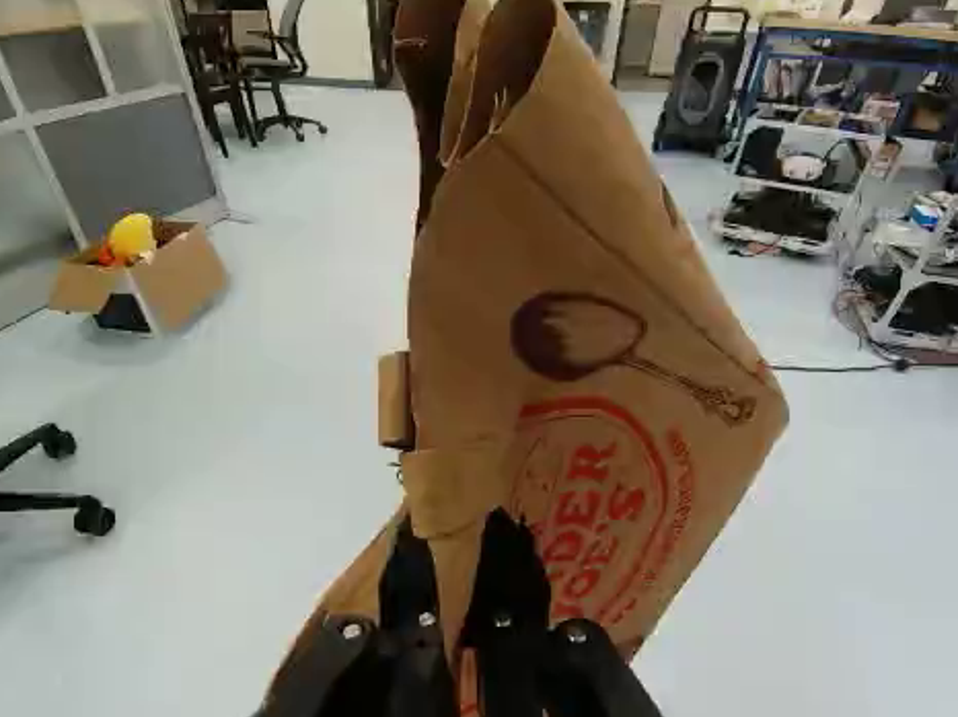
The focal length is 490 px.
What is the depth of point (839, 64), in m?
4.296
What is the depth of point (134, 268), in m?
1.678
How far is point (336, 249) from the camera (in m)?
2.593
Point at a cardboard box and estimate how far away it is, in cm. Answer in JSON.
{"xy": [153, 296], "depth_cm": 178.5}
